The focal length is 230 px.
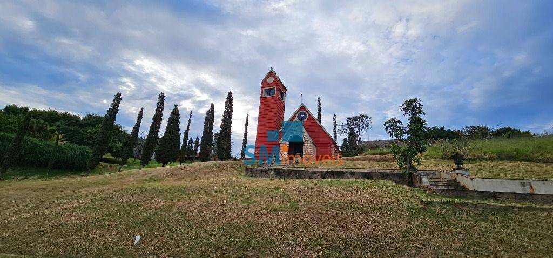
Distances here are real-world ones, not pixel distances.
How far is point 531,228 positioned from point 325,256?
578 centimetres

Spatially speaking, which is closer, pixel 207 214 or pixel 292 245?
pixel 292 245

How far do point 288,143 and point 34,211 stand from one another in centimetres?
1608

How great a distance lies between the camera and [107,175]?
2022 cm

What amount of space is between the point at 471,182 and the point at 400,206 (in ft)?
15.5

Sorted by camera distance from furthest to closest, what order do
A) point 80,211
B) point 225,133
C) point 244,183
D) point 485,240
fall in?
point 225,133, point 244,183, point 80,211, point 485,240

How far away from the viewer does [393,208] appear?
7.53 m

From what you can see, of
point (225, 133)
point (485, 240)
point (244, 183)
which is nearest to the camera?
point (485, 240)

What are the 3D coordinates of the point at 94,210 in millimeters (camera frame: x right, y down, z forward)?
(-7302, 3287, 9180)

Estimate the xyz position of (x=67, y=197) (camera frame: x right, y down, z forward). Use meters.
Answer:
(-10.47, 3.42, 11.43)

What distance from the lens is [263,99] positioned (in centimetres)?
2378

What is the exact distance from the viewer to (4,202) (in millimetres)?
11367

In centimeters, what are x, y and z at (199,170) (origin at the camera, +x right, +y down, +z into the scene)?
(-617, 335, 1831)

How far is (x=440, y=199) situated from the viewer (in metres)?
8.09

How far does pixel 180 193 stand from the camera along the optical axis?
10.7 m

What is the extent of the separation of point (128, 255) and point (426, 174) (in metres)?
14.3

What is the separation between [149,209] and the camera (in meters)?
8.79

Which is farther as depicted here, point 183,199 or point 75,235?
point 183,199

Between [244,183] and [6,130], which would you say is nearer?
[244,183]

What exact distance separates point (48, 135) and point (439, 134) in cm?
6868

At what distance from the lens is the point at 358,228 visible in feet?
20.6

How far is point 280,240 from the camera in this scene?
593cm

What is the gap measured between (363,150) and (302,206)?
41402 millimetres
